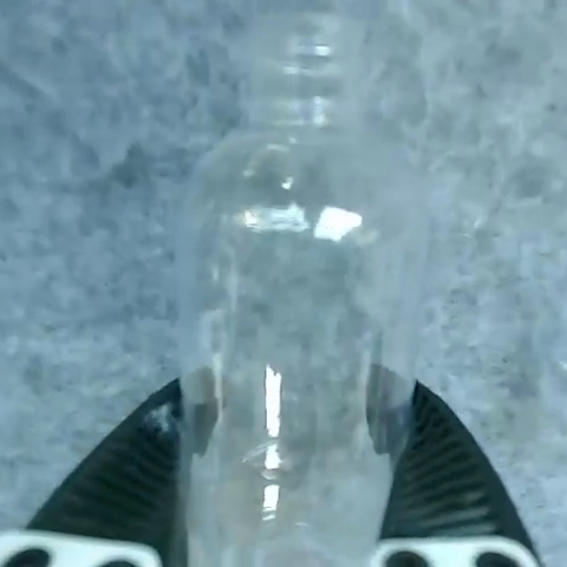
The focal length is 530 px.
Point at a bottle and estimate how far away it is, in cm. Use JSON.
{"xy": [302, 247], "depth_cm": 10.5}
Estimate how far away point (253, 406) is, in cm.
11.8
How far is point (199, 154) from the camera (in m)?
0.104
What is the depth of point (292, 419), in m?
0.118
